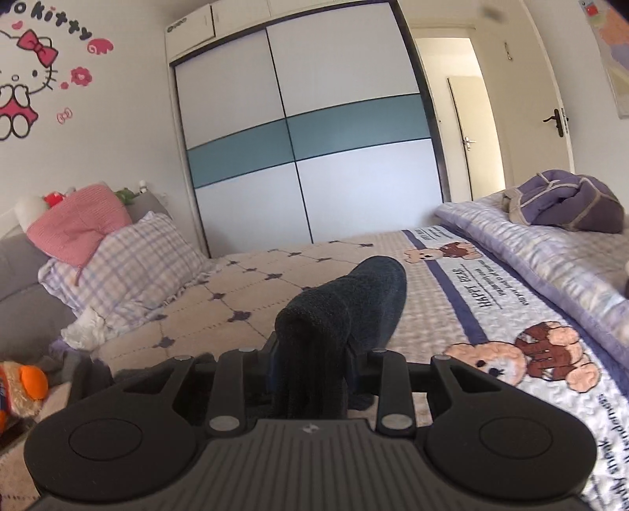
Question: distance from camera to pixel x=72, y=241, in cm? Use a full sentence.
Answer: The estimated depth of pixel x=72, y=241 from the camera is 73.2 centimetres.

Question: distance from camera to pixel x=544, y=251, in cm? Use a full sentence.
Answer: The estimated depth of pixel x=544, y=251 from the camera is 48.0 centimetres.

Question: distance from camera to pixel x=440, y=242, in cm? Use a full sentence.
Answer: The estimated depth of pixel x=440, y=242 from the camera is 93.8 centimetres.

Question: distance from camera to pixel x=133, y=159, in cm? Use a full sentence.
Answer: The estimated depth of pixel x=133, y=159 from the camera is 142.5 centimetres.

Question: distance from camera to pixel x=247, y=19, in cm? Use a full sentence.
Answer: The estimated depth of pixel x=247, y=19 from the camera is 147.2 centimetres.

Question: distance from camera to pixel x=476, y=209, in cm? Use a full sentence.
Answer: The estimated depth of pixel x=476, y=209 from the camera is 88.8 centimetres.

